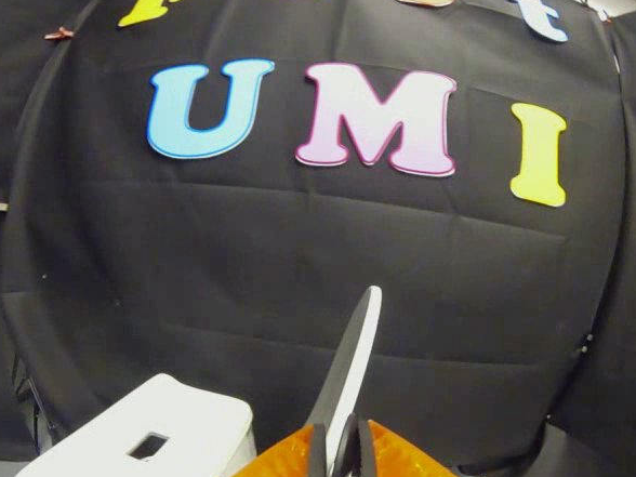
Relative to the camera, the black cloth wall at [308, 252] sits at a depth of 84.8cm.
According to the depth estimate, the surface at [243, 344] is 89.1cm from the camera.
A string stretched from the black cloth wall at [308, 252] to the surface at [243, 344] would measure 34.2cm.
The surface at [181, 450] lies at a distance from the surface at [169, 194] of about 70.3cm.
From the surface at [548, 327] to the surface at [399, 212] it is 57.0cm.
